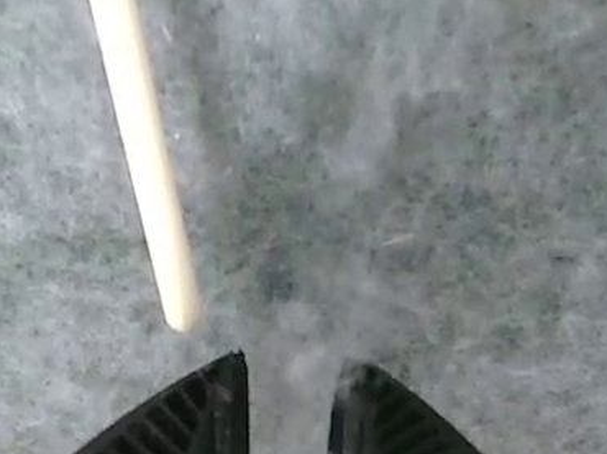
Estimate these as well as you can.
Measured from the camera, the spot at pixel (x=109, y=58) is 3.9 inches away.
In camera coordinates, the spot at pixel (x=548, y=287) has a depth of 4.8 inches.
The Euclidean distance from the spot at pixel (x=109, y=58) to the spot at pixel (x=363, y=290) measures 2.1 inches.
